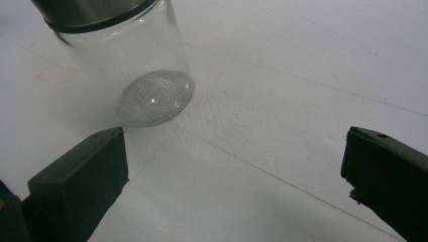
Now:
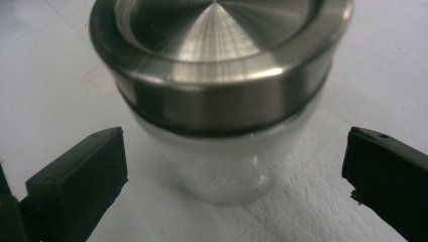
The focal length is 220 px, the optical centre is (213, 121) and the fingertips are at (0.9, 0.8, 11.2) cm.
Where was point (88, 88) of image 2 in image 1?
[43, 83]
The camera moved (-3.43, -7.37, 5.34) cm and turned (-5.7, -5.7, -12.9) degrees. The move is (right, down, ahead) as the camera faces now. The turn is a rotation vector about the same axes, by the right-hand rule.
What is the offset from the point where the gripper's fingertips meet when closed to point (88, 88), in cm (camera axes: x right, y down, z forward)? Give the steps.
In image 1: (43, 83)
Lens distortion: small
Corrected for the turn = (43, 83) rotated by (5.7, 5.7, 12.9) degrees = (85, 30)
Disparity in y = 30 - 88 = -58 px
Pixels from centre = 30 - 121 = -91 px
Depth = (focal length * move down - pixels from centre * move ahead) / disparity = (220 * (-7.37) - (-91) * 5.34) / (-58) = (-1621.4 - (-485.94)) / (-58) = -1135.46 / (-58) = 19.6 cm
Right of the camera = (x - centre x) * depth / focal length = (88 - 213) * 19.6 / 220 = -11.1 cm
Down from the camera = (y - centre y) * depth / focal length = (88 - 121) * 19.6 / 220 = -2.9 cm
Offset = (right, down, depth) - fingertips = (-11.1, -2.9, 19.6) - (0.9, 0.8, 11.2) = (-12.0, -3.7, 8.4) cm
Between the fingers? no
